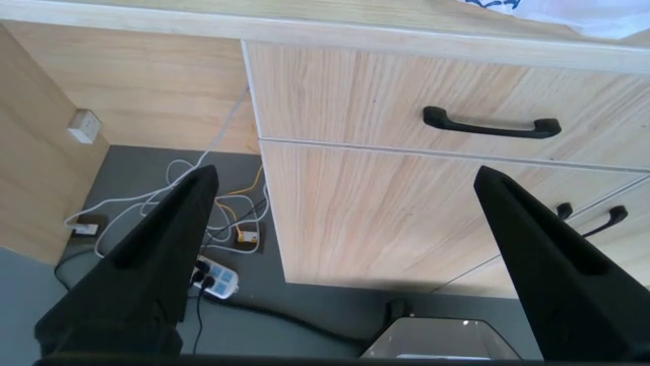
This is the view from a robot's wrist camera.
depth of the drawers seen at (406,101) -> 11.1 in
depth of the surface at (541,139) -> 12.5 in
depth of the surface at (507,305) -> 37.2 in
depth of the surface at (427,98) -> 10.9 in
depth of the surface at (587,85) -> 10.1 in
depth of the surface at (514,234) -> 4.1 in
